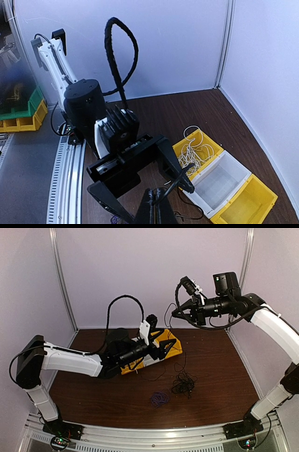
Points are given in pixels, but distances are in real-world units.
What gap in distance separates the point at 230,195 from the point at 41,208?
596 millimetres

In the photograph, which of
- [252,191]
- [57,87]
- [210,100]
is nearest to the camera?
[57,87]

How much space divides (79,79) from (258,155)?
885 millimetres

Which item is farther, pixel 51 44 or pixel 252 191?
pixel 252 191

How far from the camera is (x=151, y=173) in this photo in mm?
499

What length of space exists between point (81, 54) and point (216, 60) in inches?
27.52

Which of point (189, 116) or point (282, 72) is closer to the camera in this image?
point (282, 72)

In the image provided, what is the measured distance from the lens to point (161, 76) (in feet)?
2.650

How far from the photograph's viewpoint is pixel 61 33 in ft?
1.040

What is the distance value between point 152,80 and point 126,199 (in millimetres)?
584

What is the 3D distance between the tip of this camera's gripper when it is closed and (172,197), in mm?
407

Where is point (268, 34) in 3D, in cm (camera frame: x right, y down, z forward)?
(44.3, -29.0, 43.7)

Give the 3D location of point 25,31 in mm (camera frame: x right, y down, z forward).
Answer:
(-577, -361, 500)

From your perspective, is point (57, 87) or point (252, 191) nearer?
point (57, 87)

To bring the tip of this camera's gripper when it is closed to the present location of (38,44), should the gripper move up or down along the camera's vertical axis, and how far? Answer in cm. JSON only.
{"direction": "up", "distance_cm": 21.4}

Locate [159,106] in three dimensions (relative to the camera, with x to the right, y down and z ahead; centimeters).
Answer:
(3.7, -2.3, 75.3)

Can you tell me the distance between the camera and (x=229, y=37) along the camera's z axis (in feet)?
2.249

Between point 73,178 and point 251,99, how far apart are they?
0.794 m

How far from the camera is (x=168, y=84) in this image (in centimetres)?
85.1

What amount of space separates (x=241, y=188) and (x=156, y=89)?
0.639 metres

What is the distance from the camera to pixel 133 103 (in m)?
0.774

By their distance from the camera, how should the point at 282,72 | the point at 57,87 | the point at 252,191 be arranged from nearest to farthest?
the point at 57,87
the point at 252,191
the point at 282,72

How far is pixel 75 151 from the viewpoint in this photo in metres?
0.564

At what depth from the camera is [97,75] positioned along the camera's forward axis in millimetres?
745

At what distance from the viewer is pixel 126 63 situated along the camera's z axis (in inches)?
28.54

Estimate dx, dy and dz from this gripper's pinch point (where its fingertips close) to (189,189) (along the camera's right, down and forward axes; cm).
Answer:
(4.5, 4.3, 8.4)

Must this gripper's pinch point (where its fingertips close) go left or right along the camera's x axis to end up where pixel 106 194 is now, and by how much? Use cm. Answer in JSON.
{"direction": "left", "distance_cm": 5.2}
